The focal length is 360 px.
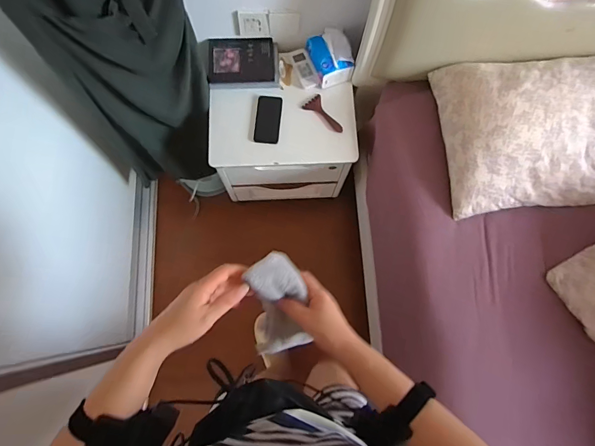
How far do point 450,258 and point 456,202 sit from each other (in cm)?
14.6

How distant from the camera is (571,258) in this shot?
929mm

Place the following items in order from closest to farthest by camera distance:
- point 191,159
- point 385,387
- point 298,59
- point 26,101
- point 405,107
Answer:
point 385,387, point 26,101, point 405,107, point 298,59, point 191,159

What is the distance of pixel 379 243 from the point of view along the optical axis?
3.624 feet

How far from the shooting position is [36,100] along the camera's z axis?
88.5 cm

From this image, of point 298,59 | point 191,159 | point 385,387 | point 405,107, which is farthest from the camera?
point 191,159

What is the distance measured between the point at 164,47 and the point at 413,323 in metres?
0.952

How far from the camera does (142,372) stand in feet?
1.296

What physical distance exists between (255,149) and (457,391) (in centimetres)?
84.4

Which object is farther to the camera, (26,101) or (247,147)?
(247,147)

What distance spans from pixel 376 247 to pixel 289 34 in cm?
69.9

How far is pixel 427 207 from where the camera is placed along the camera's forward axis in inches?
37.96

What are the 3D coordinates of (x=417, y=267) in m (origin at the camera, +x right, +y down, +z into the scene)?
(0.329, 0.123, 0.985)

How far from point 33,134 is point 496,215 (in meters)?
1.199

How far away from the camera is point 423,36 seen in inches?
36.46

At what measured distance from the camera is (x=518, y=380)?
35.25 inches

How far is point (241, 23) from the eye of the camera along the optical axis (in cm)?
104.4

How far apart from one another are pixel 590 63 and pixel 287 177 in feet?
2.965

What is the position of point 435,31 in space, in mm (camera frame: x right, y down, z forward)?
(350, -485, 909)

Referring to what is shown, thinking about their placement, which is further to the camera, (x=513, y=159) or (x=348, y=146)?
(x=348, y=146)

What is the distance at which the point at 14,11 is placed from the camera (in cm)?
60.6

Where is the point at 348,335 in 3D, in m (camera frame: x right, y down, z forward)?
(0.064, 0.143, 0.455)

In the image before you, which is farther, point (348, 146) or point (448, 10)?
point (348, 146)
